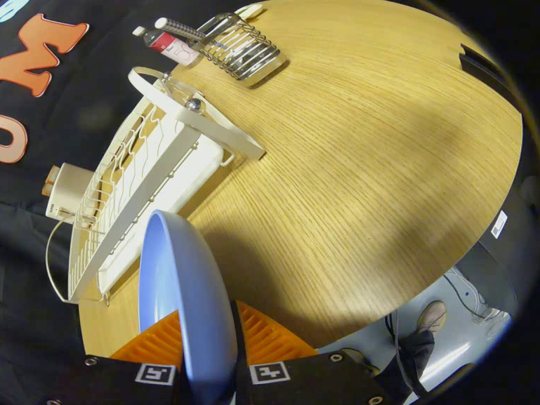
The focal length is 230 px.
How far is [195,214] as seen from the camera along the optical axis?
0.21 metres

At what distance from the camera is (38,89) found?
0.37 meters

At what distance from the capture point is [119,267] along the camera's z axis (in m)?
0.26

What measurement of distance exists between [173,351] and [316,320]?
77mm

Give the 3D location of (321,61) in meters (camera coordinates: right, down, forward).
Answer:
(0.063, -0.159, 0.186)

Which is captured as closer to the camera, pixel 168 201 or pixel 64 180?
pixel 168 201

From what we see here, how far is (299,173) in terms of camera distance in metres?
0.16

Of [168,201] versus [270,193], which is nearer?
[270,193]

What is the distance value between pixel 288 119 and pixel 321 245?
0.396ft

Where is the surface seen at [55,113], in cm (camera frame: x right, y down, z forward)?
(-71.0, -38.7, 47.6)

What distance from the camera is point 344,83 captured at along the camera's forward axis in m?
0.16

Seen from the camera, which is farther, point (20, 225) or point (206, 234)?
point (20, 225)

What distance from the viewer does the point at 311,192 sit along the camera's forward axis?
148 millimetres

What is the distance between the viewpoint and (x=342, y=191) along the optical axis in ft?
0.44

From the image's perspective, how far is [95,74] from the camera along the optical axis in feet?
1.55

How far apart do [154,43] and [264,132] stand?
41.0cm

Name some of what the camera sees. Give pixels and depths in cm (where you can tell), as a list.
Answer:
- metal wire basket (239,48)
- wooden table (351,181): 13.4 cm
- red label (166,41): 33.6 cm
- shoe (432,314)
- small white box (68,192): 41.8 cm
- white dish rack (144,181): 14.7 cm

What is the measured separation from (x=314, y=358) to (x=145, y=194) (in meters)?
0.16
